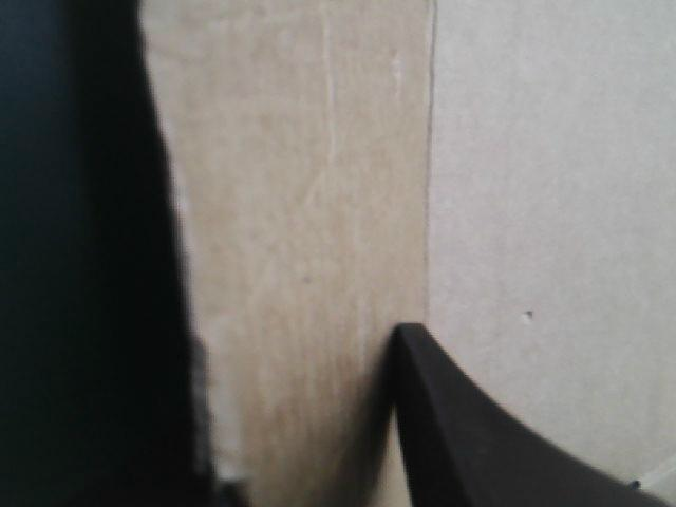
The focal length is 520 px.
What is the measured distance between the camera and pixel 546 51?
151mm

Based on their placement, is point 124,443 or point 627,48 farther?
point 627,48

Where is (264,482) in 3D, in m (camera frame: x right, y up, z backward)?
(-0.011, -0.040, -0.082)

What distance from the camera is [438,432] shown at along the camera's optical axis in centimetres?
7.6

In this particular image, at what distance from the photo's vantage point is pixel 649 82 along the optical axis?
17.6cm

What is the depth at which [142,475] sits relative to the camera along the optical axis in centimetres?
6.6

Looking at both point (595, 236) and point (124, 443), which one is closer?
point (124, 443)

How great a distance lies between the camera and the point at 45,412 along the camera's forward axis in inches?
4.07

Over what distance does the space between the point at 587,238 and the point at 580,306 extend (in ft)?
0.08

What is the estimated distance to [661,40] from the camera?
17.6cm

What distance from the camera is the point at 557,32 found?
0.15 meters

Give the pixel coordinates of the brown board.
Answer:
(306, 190)

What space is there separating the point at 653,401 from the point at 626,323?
0.146 feet

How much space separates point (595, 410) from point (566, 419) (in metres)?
0.02

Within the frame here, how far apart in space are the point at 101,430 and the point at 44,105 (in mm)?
66

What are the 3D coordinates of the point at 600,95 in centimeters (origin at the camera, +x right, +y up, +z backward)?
(8.4, 4.1, -16.5)

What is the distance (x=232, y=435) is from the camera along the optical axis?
7.6 cm
